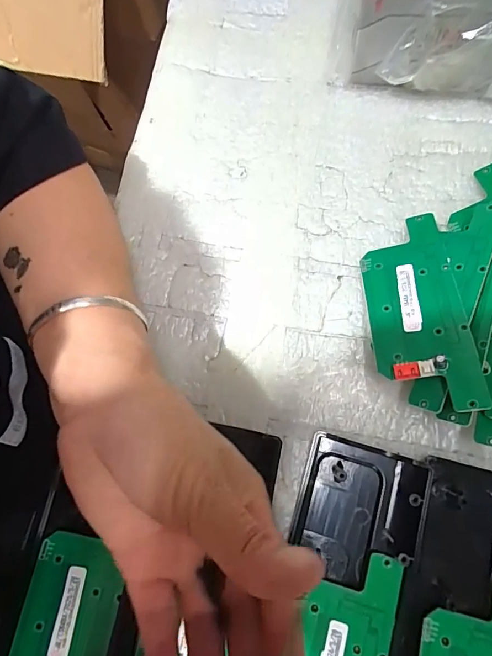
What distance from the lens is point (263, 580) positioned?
133 mm

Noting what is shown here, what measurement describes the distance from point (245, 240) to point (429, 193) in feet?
0.45

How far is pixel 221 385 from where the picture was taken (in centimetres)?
27.5

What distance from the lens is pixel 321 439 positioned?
25.6 centimetres

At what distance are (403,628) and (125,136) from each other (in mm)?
1076

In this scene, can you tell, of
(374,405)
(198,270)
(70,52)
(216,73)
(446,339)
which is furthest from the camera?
(70,52)

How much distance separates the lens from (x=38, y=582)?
25.1 centimetres

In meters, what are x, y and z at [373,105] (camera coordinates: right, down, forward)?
(0.100, -0.176, 0.309)

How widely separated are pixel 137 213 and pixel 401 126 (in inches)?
8.27

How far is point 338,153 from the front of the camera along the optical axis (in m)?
0.30

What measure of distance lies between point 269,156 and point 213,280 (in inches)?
4.21

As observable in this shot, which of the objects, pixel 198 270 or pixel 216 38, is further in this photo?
pixel 216 38

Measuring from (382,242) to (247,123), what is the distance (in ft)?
0.46

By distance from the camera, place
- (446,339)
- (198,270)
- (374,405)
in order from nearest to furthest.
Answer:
(446,339) → (374,405) → (198,270)

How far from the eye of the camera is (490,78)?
0.28m

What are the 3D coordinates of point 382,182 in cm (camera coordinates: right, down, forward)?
(10.1, -10.8, 29.1)

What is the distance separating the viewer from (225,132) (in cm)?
31.0

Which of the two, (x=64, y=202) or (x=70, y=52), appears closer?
(x=64, y=202)

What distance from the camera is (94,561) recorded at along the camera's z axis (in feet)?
0.82

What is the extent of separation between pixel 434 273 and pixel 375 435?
0.11m

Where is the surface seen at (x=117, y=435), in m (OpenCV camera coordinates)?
(-0.050, 0.042, 0.169)

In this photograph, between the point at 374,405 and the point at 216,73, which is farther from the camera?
the point at 216,73

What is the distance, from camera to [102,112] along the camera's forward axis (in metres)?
0.95
